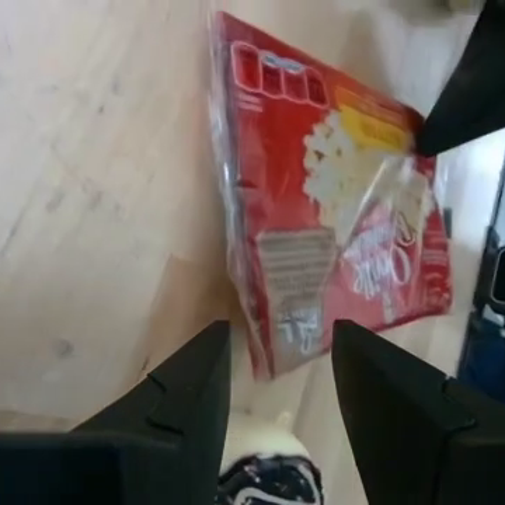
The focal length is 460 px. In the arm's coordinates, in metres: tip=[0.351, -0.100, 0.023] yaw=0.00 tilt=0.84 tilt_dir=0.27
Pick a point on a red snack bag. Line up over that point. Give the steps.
Red snack bag: at (338, 244)
Where the gripper would land: (184, 308)
Error right in the image ~ 0.062 m
Error up in the image ~ 0.015 m
Image right, in the arm's axes = (cos(yaw), sin(yaw)) = (cos(0.00), sin(0.00)) = (1.000, 0.000)
Image up, in the arm's axes = (-sin(yaw), cos(yaw)) = (0.000, 1.000)
Move = error right * image right + error up * image up = 0.062 * (1.000, 0.000) + 0.015 * (0.000, 1.000) = (0.062, 0.015) m
Goal = tip + move = (0.351, -0.100) + (0.062, 0.015) = (0.413, -0.085) m
Distance to move = sqrt(0.062**2 + 0.015**2) = 0.064 m
Lined up before moving (within 0.02 m)? 0.064 >= 0.02, so no
